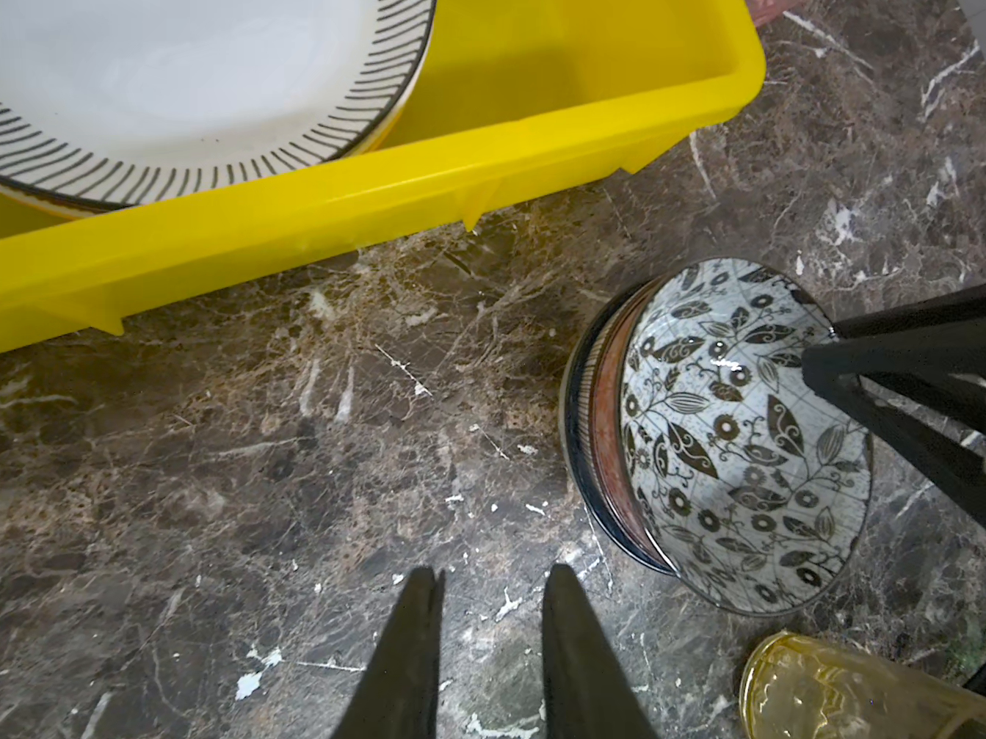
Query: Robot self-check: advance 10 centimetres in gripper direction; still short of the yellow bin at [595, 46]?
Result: yes
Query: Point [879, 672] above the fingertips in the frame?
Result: No.
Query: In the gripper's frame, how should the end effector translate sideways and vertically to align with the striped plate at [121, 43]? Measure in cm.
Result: The in-plane displacement from the gripper axis to the striped plate at [121, 43] amounts to 14.1 centimetres left and 9.0 centimetres up.
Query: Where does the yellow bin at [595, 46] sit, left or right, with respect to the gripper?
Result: With the gripper as reference, the yellow bin at [595, 46] sits to the right.
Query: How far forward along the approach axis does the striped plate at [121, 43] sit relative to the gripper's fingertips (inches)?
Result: Counting only the direction the gripper points, the striped plate at [121, 43] is ahead of the jaw tips by 6.2 inches.
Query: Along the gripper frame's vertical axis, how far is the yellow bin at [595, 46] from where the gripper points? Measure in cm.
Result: For the arm to point straight at the yellow bin at [595, 46], its up/down shift in the gripper's frame is 8.9 centimetres up.
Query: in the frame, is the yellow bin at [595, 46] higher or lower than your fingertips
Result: In the frame, the yellow bin at [595, 46] appears higher than the fingertips.
